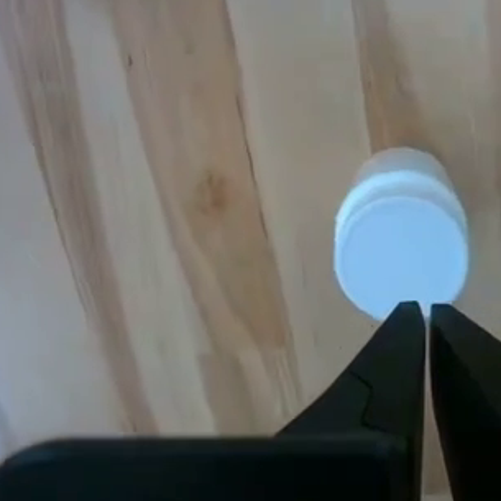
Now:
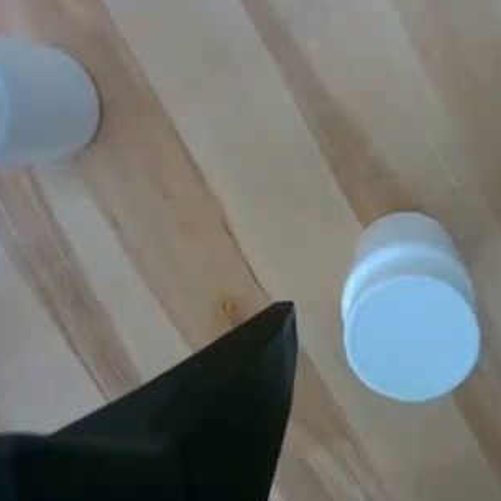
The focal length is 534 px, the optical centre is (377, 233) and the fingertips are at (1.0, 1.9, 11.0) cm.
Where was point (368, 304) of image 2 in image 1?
[372, 215]
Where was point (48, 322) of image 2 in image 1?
[25, 137]
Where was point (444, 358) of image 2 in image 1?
[427, 286]
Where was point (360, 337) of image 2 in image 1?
[354, 243]
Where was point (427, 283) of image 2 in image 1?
[436, 214]
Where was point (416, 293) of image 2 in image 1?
[422, 219]
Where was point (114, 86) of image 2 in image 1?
out of view
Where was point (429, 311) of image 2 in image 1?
[428, 241]
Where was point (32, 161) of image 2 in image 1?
out of view
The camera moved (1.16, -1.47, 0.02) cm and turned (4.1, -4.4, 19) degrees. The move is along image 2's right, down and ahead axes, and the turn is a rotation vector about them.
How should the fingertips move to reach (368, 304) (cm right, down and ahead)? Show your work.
Same point in image 1: (372, 215)
Lens distortion: small
With the camera's turn undone = (372, 215) rotated by (-4.1, 4.4, -19) degrees = (413, 248)
Shift in y = 248 - 304 = -56 px
Pixels from centre = 248 - 233 = 15 px
Depth = (focal length · move down - pixels from centre · move ahead) / shift = (534 · (-1.47) - 15 · 0.02) / (-56) = (-784.98 - 0.3) / (-56) = -785.28 / (-56) = 14.0 cm
Right of the camera = (x - centre x) · depth / focal length = (368 - 377) · 14.0 / 534 = -0.2 cm
Down from the camera = (y - centre y) · depth / focal length = (304 - 233) · 14.0 / 534 = 1.9 cm
From the fingertips = (right, down, depth) - fingertips = (-0.2, 1.9, 14.0) - (1.0, 1.9, 11.0) = (-1.2, 0.0, 3.0) cm
Between the fingers? no
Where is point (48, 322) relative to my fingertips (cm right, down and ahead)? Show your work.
Same point in image 1: (25, 137)
Lens distortion: small
With the camera's turn undone = (25, 137) rotated by (-4.1, 4.4, -19) degrees = (76, 286)
Shift in y = 286 - 322 = -36 px
Pixels from centre = 286 - 233 = 53 px
Depth = (focal length · move down - pixels from centre · move ahead) / shift = (534 · (-1.47) - 53 · 0.02) / (-36) = (-784.98 - 1.06) / (-36) = -786.04 / (-36) = 21.8 cm
Right of the camera ≈ -13.6 cm
Down from the camera ≈ 3.7 cm
From the fingertips = (right, down, depth) - fingertips = (-13.6, 3.7, 21.8) - (1.0, 1.9, 11.0) = (-14.6, 1.8, 10.8) cm
Between the fingers? no
